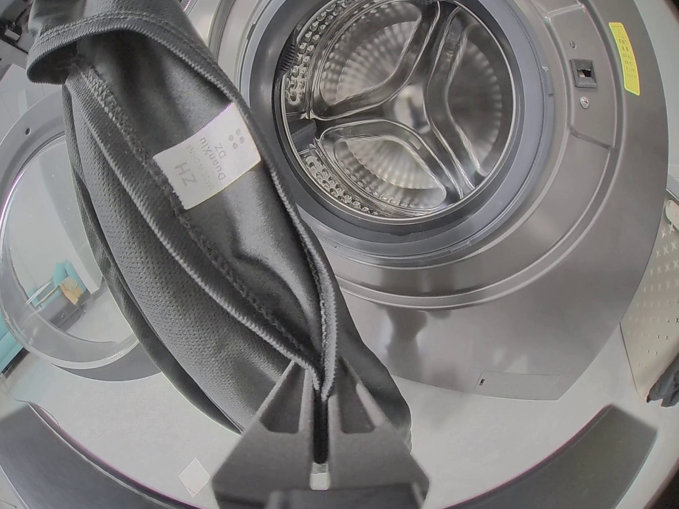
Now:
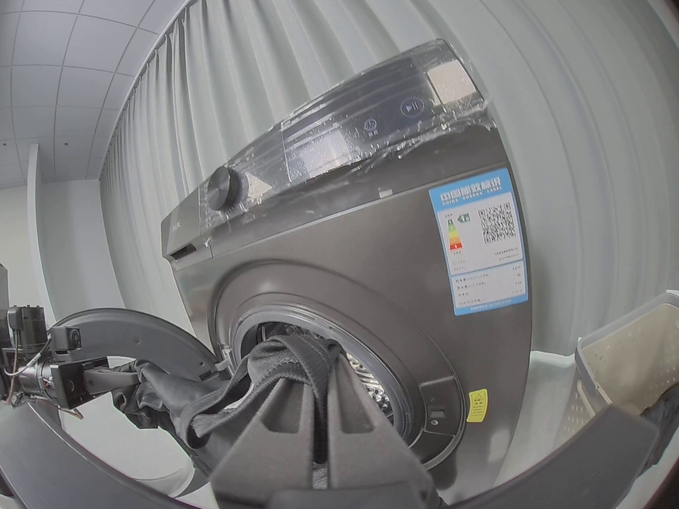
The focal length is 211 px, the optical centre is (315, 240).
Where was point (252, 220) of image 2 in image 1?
out of view
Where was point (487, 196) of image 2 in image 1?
out of view
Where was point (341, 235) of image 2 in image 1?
out of view
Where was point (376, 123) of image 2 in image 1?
out of view
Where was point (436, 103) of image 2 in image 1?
out of view
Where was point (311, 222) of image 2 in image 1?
out of view
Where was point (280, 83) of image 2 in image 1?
out of view
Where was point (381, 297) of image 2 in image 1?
out of view
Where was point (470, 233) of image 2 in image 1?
out of view
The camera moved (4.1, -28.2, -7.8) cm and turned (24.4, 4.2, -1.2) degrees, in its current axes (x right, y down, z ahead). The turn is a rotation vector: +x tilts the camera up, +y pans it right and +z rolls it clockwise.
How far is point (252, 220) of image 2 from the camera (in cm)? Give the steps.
Same point in image 1: out of view, so can't triangulate
Depth by eye ≈ 25.3 cm
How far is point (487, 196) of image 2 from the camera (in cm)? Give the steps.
Same point in image 1: out of view, so can't triangulate
Depth by eye ≈ 13.3 cm
